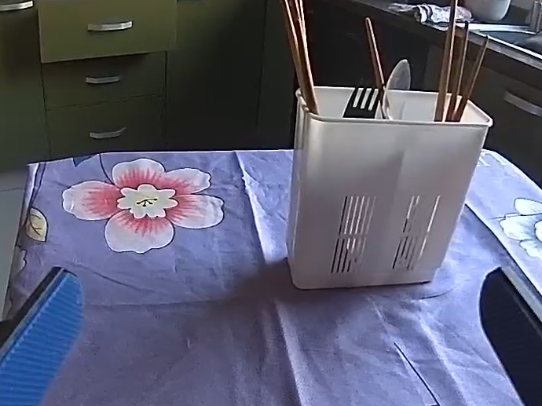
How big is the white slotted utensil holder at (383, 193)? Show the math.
Real span: about 16.4 cm
Edge pixels: (381, 285), (395, 91)
Span in the image = sqrt((395 - 381)^2 + (285 - 91)^2) = 195 px
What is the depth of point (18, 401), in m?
0.075
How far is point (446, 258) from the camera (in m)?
0.440
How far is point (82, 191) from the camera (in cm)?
49.2
